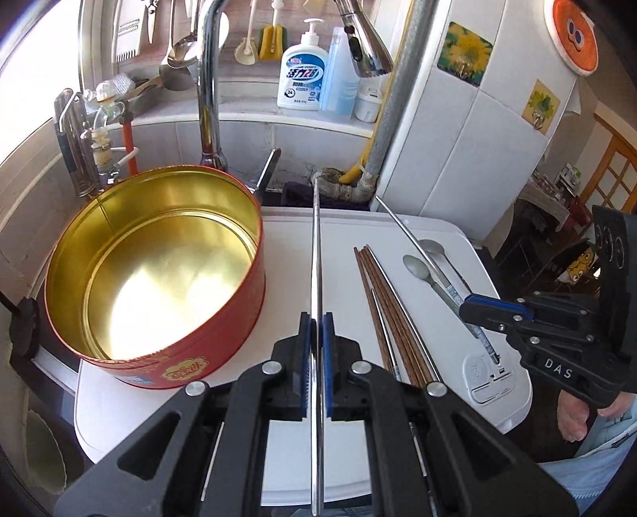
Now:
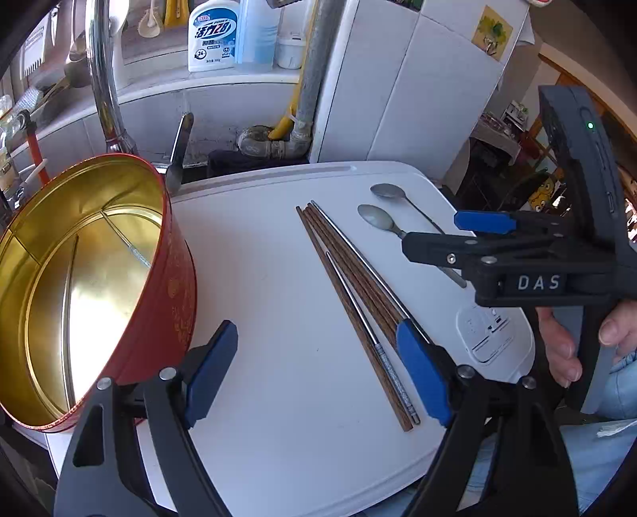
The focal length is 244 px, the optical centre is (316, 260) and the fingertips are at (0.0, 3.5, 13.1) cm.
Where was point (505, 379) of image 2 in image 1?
[496, 422]
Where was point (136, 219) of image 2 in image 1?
[219, 226]
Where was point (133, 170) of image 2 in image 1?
[228, 187]
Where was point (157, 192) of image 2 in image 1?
[245, 211]
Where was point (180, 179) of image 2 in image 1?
[261, 202]
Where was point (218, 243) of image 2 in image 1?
[287, 265]
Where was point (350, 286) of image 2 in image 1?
[385, 320]
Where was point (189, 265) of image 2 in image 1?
[263, 277]
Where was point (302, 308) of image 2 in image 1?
[344, 329]
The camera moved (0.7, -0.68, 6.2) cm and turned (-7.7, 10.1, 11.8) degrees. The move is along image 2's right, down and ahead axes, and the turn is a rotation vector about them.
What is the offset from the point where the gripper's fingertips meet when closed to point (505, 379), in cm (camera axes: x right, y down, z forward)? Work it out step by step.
Match in image 1: (496, 422)
Lens distortion: too large to triangulate
Estimated depth ≈ 18.7 cm
Right of the camera ≈ 21.1 cm
Down from the camera ≈ 13.2 cm
From the fingertips = (right, down, depth) − fingertips = (21.1, 13.2, 18.7) − (0.0, 3.5, 13.1) = (21.1, 9.7, 5.6) cm
Between the fingers? no
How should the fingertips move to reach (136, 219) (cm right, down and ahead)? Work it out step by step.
Match in image 1: (219, 226)
Lens distortion: too large to triangulate
Estimated depth ≈ 22.5 cm
Right of the camera ≈ -20.9 cm
Down from the camera ≈ -4.9 cm
From the fingertips = (right, down, depth) − fingertips = (-20.9, -4.9, 22.5) − (0.0, 3.5, 13.1) = (-20.9, -8.4, 9.4) cm
Between the fingers? no
